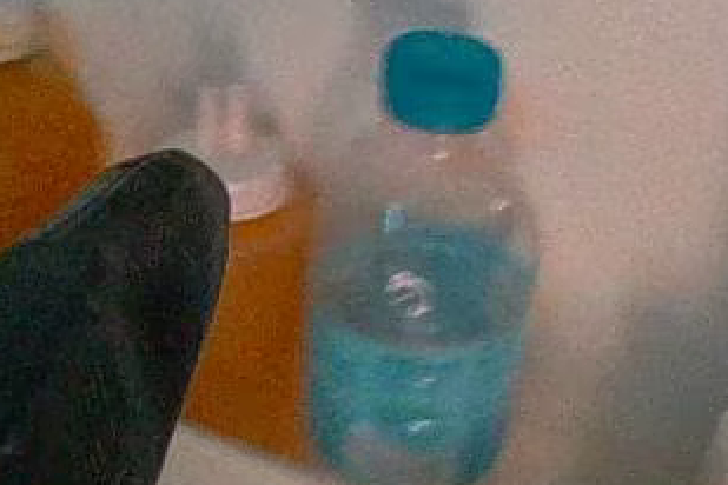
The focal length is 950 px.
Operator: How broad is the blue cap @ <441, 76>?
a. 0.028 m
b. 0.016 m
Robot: a
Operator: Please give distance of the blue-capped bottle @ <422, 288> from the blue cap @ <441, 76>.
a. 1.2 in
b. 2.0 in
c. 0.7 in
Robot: b
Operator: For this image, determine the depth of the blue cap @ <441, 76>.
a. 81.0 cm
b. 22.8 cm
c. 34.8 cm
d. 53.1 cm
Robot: b
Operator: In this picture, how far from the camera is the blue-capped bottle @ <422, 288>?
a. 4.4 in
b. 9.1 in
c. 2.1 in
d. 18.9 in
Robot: b
